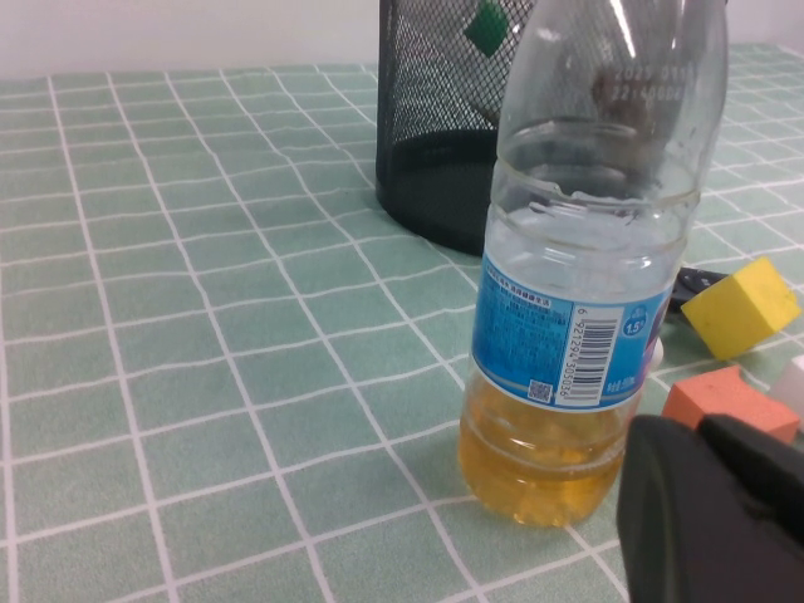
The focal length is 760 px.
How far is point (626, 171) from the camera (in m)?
0.21
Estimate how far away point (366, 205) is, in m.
0.51
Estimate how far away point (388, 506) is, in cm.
29.2
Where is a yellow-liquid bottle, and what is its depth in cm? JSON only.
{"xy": [589, 251], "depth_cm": 22.1}
